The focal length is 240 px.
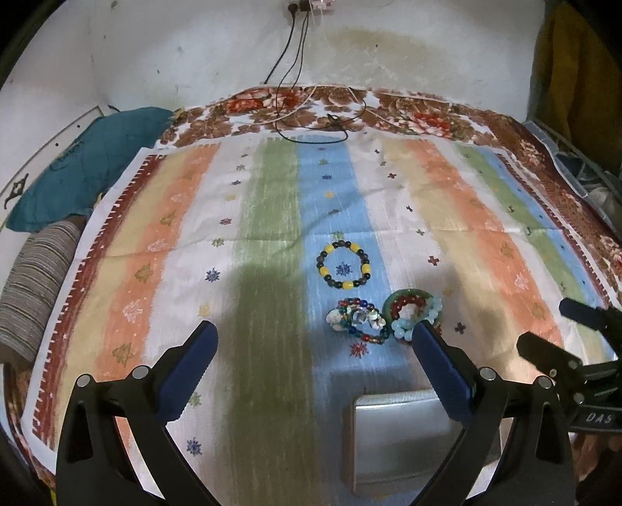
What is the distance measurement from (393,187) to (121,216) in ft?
1.995

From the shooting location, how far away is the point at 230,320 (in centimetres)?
27.5

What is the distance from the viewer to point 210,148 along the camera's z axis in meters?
0.573

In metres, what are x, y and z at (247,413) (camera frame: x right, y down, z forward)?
(-0.070, 0.163, 0.203)

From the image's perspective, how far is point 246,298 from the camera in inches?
11.72

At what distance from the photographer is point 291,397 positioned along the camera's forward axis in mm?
219

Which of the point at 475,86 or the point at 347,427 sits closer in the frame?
the point at 347,427

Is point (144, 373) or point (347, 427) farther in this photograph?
point (347, 427)

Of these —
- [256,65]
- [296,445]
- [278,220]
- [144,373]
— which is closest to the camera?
[144,373]

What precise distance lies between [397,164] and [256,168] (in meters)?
0.327

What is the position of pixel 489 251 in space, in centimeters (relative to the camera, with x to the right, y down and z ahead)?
(31.5, -0.9, 34.9)

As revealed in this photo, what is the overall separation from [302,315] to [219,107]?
2.741 ft

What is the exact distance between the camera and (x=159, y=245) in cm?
35.4

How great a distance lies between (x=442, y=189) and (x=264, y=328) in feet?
1.490

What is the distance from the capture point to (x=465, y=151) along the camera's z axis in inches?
24.05

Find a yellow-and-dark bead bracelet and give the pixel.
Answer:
[343, 266]

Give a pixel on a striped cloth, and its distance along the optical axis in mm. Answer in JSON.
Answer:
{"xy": [272, 202], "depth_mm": 422}

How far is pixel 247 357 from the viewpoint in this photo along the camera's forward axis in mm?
246

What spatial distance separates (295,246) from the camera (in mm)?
357
